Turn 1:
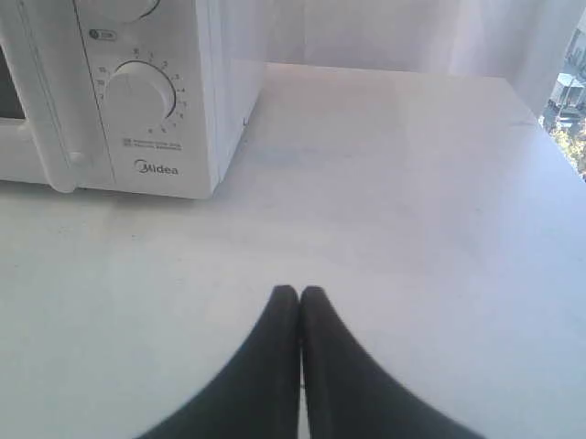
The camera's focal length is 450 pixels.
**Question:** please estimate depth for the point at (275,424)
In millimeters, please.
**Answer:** 61

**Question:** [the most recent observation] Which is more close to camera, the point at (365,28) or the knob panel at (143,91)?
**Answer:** knob panel at (143,91)

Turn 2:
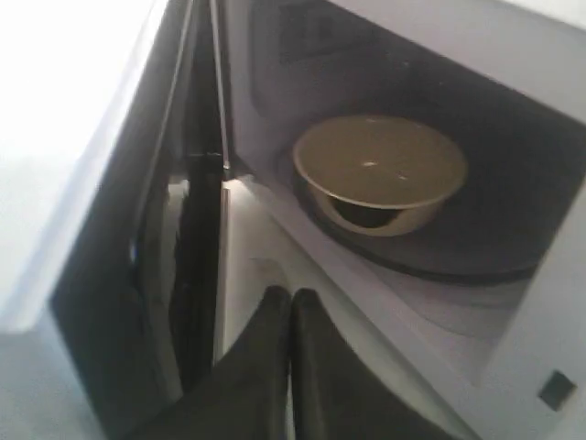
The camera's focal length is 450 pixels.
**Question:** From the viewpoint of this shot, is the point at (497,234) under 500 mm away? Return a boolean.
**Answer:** true

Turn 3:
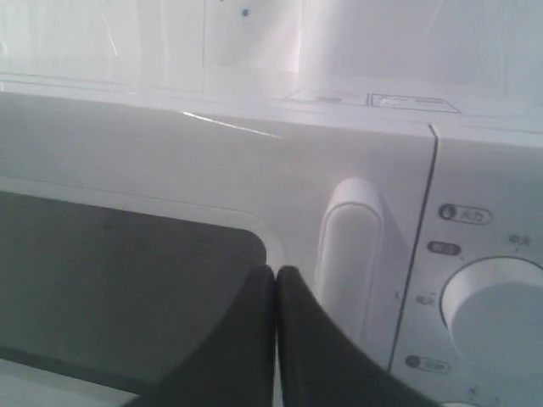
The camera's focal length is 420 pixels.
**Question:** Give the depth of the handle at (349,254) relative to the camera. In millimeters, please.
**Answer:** 140

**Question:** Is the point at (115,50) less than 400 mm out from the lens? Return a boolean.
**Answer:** false

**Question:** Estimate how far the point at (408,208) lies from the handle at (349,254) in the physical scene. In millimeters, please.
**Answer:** 36

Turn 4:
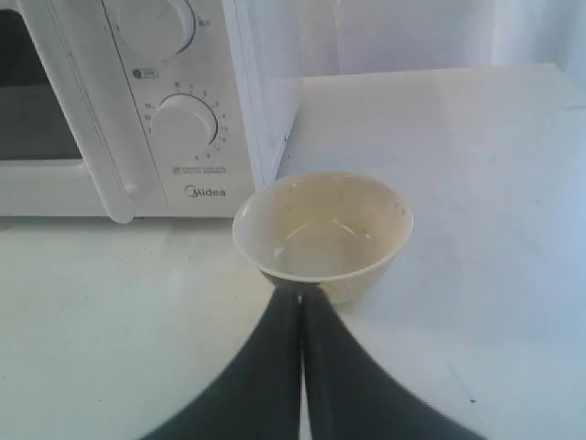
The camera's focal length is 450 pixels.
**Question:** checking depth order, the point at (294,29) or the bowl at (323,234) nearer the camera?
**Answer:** bowl at (323,234)

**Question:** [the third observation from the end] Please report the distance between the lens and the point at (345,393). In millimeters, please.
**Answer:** 70

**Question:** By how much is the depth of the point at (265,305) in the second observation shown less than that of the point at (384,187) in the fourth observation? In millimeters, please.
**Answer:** 247

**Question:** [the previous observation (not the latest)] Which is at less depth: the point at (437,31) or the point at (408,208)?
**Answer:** point at (408,208)

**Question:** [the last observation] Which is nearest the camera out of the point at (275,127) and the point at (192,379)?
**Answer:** point at (192,379)

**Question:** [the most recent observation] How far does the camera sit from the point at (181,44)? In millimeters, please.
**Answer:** 290

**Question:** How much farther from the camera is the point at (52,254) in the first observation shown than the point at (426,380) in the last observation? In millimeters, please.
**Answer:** 71

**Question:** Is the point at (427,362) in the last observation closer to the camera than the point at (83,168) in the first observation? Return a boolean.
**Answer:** true

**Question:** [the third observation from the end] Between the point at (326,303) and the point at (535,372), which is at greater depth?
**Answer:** point at (326,303)

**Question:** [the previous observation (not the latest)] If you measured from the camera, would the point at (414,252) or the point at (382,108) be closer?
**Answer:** point at (414,252)

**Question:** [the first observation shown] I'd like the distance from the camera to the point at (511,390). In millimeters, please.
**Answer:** 281

